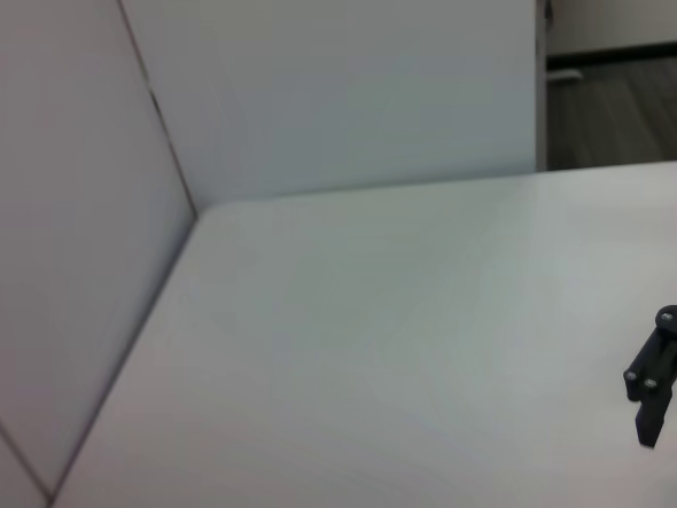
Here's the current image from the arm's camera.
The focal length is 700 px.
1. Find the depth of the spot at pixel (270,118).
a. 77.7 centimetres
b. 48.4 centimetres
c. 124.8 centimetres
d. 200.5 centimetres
a
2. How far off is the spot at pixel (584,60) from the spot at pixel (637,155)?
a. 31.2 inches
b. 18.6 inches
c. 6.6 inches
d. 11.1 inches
b
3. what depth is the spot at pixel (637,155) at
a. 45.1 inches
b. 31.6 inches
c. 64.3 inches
c
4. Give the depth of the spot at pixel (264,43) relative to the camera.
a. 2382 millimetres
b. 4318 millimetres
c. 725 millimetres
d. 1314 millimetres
c
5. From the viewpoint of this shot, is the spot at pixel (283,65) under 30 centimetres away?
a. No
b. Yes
a
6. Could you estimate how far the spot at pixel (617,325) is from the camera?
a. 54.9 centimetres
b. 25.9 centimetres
a
